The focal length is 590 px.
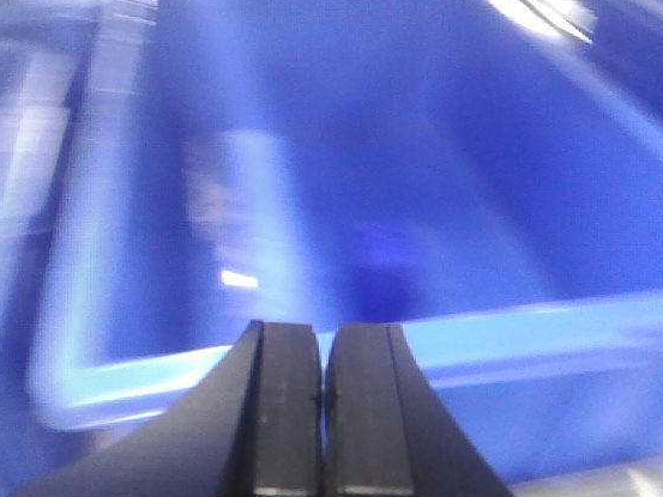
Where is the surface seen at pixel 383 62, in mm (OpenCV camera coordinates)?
(55, -200, 634)

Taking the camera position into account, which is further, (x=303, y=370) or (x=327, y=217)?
(x=327, y=217)

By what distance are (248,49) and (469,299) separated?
33.4 cm

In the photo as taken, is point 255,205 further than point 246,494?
Yes

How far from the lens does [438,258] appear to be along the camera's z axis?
1.694 feet

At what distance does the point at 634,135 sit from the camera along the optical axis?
372 millimetres

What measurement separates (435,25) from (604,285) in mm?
335

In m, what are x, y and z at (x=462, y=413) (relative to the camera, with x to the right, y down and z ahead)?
(0.060, 0.077, 0.282)

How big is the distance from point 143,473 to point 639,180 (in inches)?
14.85

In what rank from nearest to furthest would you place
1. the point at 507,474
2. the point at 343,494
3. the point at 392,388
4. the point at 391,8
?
the point at 343,494 → the point at 392,388 → the point at 507,474 → the point at 391,8

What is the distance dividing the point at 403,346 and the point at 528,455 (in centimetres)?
25.8

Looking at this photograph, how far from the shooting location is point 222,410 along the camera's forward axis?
84 mm

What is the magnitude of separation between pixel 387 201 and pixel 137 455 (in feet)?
1.707

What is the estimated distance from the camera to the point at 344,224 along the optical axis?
550 millimetres

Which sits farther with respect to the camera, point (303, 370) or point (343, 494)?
point (303, 370)

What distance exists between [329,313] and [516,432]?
0.187 metres

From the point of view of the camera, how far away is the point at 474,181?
0.605 m

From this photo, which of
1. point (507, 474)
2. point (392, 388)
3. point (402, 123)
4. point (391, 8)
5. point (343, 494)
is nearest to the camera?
point (343, 494)

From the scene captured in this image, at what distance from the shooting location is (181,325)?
0.448 meters

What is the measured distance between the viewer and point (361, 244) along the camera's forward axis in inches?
16.50

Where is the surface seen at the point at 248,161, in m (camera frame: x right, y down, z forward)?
(-0.089, -0.094, 0.629)

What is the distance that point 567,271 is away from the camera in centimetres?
46.0

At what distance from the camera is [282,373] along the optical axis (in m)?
0.101
